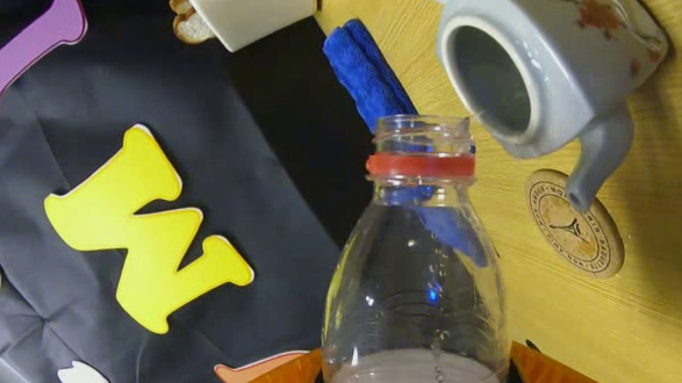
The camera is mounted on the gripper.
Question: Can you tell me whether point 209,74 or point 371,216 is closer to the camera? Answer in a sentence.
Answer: Comparing point 209,74 and point 371,216, the smaller distance from the camera belongs to point 371,216.

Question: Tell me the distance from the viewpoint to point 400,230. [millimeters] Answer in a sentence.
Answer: Looking through the camera, point 400,230 is about 93 millimetres away.

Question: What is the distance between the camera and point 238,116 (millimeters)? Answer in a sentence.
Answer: From the lens, point 238,116 is about 545 millimetres away.

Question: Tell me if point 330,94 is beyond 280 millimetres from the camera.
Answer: yes

